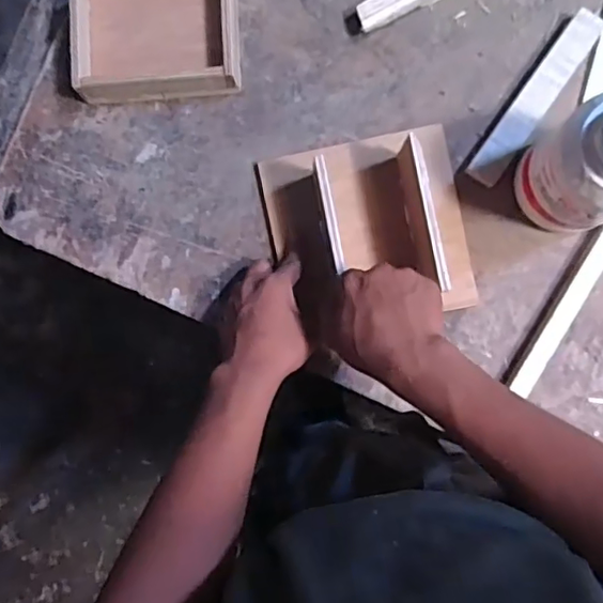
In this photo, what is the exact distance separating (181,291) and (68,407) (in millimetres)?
1011

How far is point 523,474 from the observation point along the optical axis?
1.239 ft

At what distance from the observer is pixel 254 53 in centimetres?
63.0

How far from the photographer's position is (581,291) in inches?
23.69

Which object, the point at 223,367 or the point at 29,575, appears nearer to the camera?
the point at 223,367

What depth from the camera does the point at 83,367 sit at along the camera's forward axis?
148.2cm

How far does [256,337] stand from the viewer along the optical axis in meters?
0.519

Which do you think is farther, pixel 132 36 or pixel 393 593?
pixel 132 36

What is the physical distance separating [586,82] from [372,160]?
223mm

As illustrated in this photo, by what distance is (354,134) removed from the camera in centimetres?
61.9

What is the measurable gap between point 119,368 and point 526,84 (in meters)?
1.163

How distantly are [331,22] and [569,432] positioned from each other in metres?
0.462

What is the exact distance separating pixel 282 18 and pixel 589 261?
39.4 cm

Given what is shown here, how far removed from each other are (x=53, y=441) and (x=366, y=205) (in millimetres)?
1202

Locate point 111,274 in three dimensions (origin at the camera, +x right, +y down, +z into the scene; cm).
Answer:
(-20.1, -2.9, 62.6)

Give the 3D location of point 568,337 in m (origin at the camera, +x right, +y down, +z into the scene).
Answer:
(0.259, 0.035, 0.608)

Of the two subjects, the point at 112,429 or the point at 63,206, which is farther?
the point at 112,429

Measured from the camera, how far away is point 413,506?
377 mm

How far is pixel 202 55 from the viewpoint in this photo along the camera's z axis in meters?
0.612

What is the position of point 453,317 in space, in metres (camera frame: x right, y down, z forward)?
(0.151, 0.015, 0.616)

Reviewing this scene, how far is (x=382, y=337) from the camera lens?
464 millimetres

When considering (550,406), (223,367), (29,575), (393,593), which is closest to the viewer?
(393,593)

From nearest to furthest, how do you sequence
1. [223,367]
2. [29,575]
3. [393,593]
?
[393,593] < [223,367] < [29,575]
